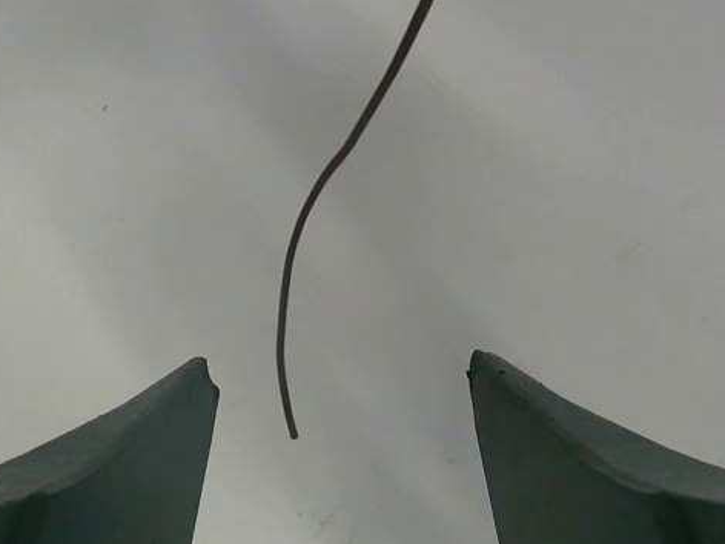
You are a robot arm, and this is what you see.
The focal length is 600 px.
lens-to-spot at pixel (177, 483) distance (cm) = 11.2
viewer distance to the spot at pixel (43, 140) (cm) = 39.9
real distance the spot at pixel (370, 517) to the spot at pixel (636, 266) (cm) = 18.7
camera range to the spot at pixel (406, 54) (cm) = 38.5
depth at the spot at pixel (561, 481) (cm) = 8.8
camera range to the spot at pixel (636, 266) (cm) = 31.5
